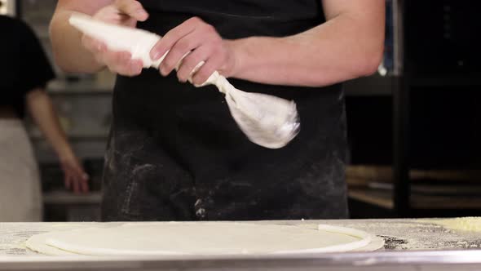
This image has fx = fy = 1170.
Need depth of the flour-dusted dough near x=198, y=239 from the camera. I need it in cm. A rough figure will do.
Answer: The depth is 147 centimetres.
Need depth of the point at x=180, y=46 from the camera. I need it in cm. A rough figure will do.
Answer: The depth is 149 centimetres.
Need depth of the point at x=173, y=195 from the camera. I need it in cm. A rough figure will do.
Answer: The depth is 174 centimetres.
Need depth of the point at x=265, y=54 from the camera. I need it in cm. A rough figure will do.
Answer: The depth is 164 centimetres.
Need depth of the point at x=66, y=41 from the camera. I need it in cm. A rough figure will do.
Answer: The depth is 174 centimetres.
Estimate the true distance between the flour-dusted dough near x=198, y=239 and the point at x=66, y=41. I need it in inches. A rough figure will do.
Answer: About 17 inches.
